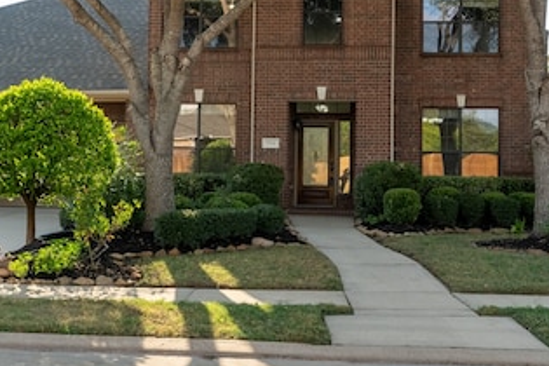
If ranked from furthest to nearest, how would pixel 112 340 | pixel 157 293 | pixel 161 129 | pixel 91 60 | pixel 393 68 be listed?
pixel 91 60 > pixel 393 68 > pixel 161 129 > pixel 157 293 > pixel 112 340

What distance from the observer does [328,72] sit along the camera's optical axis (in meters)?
15.8

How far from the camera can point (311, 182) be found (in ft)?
56.6

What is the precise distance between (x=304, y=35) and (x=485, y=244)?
7139 mm

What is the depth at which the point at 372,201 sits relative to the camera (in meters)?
14.0

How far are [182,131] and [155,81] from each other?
19.1 feet

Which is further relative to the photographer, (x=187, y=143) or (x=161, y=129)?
(x=187, y=143)

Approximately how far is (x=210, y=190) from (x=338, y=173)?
3.78 meters

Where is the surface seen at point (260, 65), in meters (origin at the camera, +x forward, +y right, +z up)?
(15.94, -0.35, 2.88)

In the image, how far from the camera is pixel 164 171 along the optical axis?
10.8 meters

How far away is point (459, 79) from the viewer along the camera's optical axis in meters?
16.4

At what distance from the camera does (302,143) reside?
674 inches

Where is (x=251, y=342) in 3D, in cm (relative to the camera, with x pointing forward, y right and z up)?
(578, -20, -137)

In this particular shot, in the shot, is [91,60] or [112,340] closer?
[112,340]

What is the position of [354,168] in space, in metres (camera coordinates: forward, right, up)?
(16.09, 1.94, 0.38)

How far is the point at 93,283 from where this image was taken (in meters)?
8.06

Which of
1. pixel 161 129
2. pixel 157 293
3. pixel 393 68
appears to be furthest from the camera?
pixel 393 68

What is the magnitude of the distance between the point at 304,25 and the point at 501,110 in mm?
5289

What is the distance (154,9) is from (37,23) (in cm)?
707

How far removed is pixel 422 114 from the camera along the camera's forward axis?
54.4 feet

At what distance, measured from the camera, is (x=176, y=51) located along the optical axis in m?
10.9

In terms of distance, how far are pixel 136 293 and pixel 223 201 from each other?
15.8 ft
